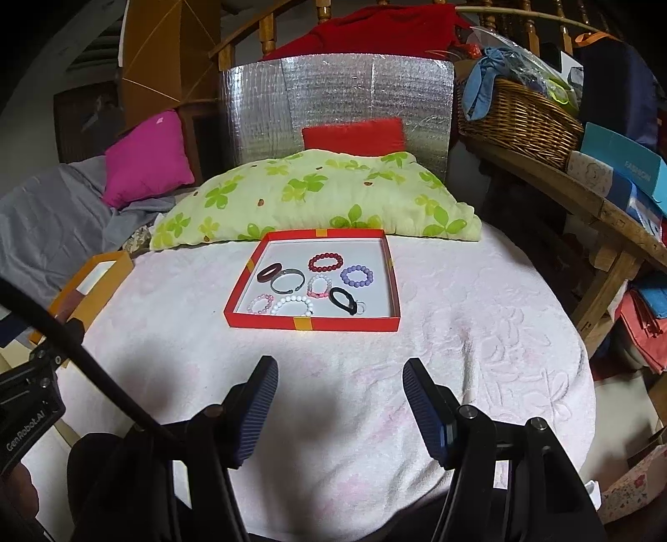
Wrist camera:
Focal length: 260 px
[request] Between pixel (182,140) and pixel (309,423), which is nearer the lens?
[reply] pixel (309,423)
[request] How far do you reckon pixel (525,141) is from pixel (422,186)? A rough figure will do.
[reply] roughly 36 centimetres
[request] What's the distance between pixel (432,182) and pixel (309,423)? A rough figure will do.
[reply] roughly 69 centimetres
